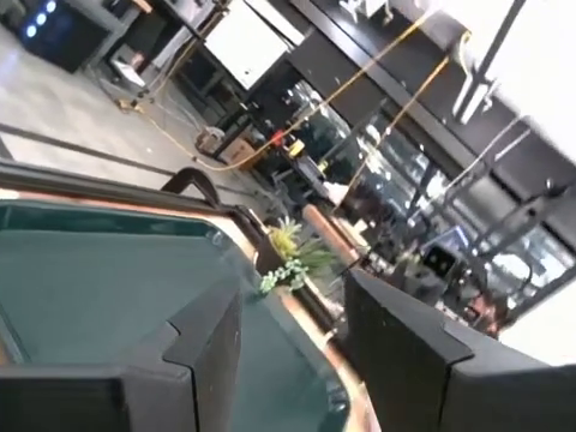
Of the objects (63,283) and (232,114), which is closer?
(63,283)

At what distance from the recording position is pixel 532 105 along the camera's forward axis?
135.62 inches

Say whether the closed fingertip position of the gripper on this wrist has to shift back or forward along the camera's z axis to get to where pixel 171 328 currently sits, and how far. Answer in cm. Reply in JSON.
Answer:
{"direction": "back", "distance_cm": 4.0}

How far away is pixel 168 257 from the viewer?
484 mm

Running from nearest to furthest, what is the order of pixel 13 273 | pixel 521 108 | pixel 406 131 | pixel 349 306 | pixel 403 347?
pixel 403 347 < pixel 349 306 < pixel 13 273 < pixel 521 108 < pixel 406 131

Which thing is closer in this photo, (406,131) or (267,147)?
(406,131)

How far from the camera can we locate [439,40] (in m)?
3.61

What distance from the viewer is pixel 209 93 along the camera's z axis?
184.79 inches

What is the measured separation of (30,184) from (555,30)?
3.42m

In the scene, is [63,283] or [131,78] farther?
[131,78]

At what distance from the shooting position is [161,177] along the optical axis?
3.28 meters

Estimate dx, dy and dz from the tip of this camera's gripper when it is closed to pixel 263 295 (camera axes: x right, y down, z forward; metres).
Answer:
(-0.042, 0.108, 0.514)

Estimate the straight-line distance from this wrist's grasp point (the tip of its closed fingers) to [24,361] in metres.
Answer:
0.20

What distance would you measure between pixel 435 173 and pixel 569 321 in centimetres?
178.2

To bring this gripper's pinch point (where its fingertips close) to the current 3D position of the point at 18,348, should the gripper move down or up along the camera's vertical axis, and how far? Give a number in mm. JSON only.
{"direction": "down", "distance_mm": 58}

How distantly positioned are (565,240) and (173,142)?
4.01 meters

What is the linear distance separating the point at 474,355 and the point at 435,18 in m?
4.16

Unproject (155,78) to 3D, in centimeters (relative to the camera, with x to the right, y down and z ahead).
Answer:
(-157.4, -162.7, 448.8)

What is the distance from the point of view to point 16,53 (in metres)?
2.78

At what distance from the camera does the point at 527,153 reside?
12.260ft

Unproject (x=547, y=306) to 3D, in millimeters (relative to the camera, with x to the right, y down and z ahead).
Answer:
(2398, 843, 3778)

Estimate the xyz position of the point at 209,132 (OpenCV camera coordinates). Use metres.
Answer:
(-0.967, -1.016, 4.691)

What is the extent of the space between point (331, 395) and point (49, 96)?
9.876ft

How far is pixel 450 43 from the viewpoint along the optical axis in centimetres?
355.2

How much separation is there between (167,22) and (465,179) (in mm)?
3405

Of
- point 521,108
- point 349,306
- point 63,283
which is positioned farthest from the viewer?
point 521,108

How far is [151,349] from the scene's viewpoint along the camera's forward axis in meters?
0.06
